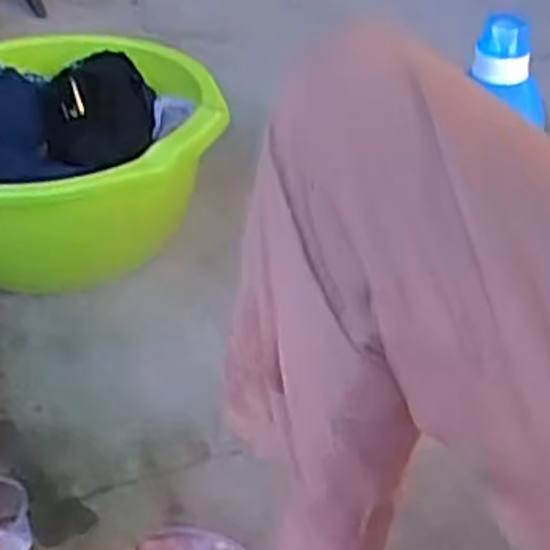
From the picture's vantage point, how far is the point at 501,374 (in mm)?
449

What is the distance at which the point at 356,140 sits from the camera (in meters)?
0.501

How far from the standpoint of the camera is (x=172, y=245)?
1128 mm

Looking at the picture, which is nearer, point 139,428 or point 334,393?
point 334,393

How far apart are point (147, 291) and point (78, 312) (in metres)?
0.082

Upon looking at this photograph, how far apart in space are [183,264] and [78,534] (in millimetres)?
395

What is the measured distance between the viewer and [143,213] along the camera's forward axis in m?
0.971

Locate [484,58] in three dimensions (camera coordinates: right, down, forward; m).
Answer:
(0.228, -0.237, 0.980)

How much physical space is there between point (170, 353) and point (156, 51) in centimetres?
36.9

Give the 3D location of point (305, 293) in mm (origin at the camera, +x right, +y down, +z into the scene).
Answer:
(18, 10, 524)

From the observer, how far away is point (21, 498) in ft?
2.566

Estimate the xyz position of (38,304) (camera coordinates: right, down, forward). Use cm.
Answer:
(-26.6, 3.2, 104.5)

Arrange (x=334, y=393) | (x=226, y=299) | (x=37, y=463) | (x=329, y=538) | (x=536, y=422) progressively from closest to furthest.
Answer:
1. (x=536, y=422)
2. (x=334, y=393)
3. (x=329, y=538)
4. (x=37, y=463)
5. (x=226, y=299)

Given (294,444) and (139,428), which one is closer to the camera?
(294,444)

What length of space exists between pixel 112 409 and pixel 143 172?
0.243m

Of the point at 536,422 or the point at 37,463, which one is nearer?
the point at 536,422

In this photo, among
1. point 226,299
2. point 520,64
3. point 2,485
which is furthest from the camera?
point 226,299

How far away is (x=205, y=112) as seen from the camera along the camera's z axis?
1018mm

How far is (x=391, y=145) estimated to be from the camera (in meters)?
0.509

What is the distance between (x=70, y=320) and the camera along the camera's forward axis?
103.0 cm

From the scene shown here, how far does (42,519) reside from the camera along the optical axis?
32.51 inches

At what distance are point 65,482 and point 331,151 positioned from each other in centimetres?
49.4

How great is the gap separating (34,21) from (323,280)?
1.303 meters
